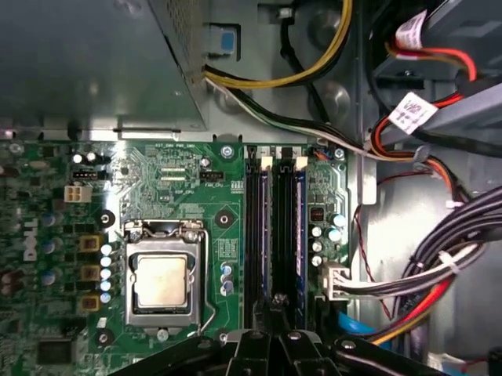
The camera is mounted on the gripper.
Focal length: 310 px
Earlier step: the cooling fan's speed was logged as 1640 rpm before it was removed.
> In this image, is the processor socket @ (161, 280) narrower than 12 cm?
Yes
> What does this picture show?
It shows the inside of a computer case, with a green Dell motherboard, an exposed processor, memory slots, bundles of colored cables and a black gripper at the bottom edge.
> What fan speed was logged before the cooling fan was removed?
1640 rpm
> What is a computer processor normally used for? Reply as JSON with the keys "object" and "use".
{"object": "computer processor", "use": "running program instructions and doing calculations"}
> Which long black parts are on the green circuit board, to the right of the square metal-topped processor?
The memory slots
